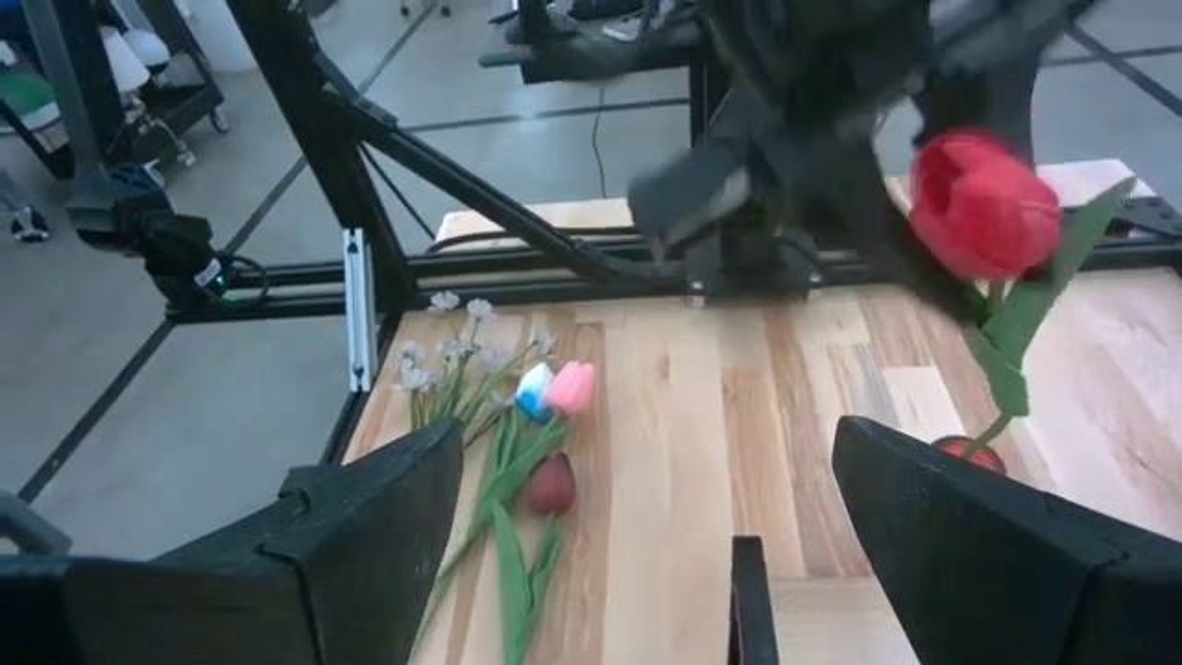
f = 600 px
Physically, the bloom is about 5.2 cm in length.
From where the picture was taken, the bloom is about 18.2 cm away.
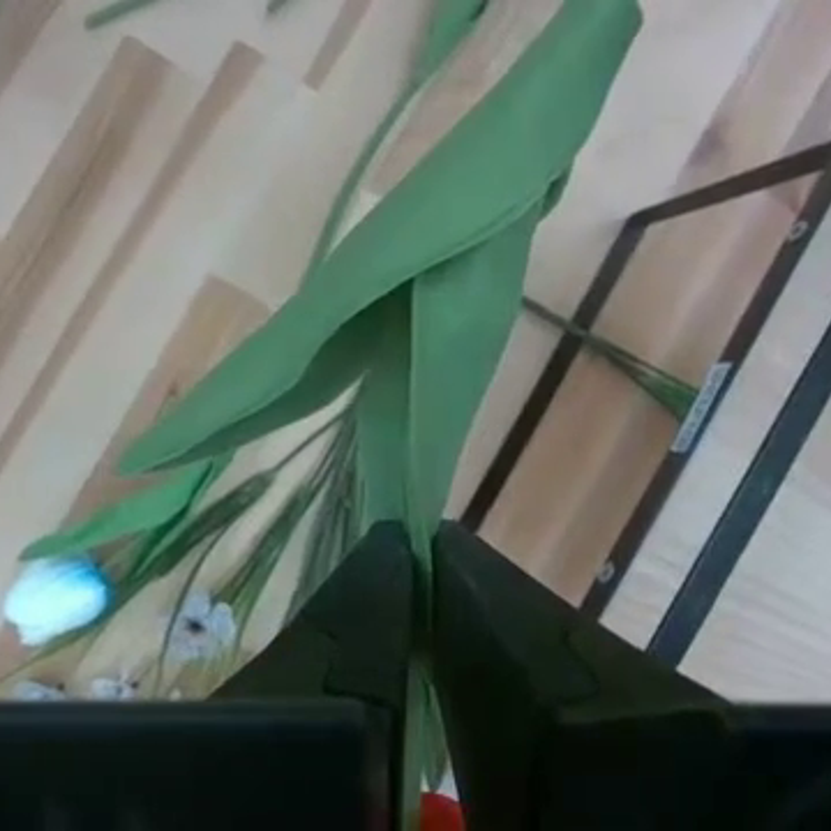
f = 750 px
From where the picture was taken, the pale blue-white tulip is about 33.0 cm away.
